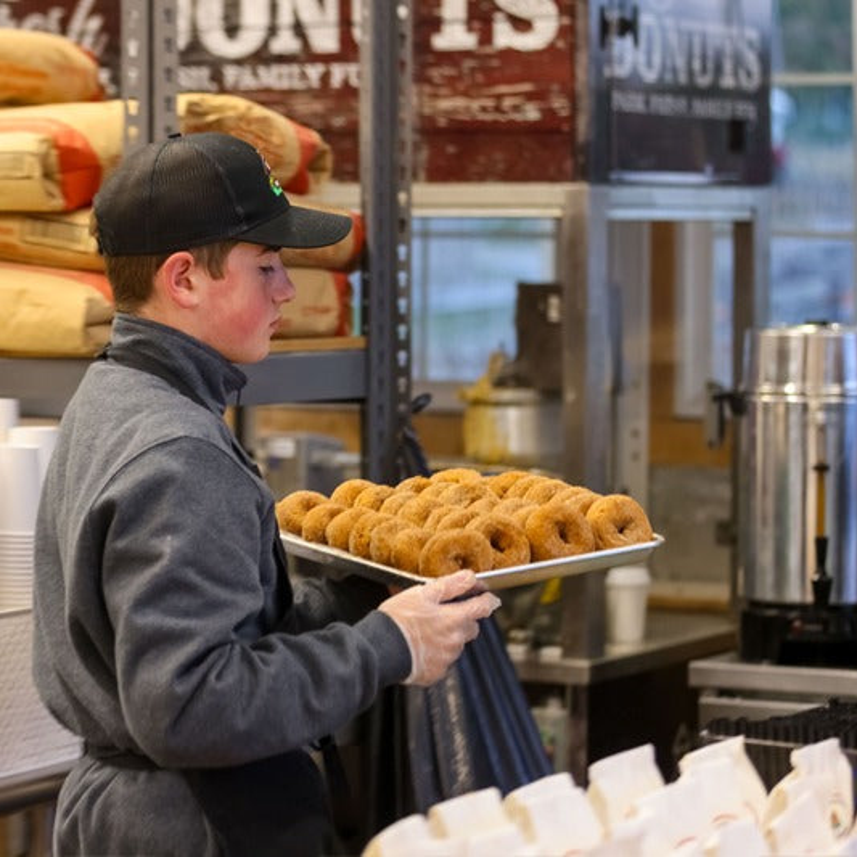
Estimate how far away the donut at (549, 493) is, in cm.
297.9
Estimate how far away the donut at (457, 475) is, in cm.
314.1
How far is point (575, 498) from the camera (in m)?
2.898
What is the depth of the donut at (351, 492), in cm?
304.5
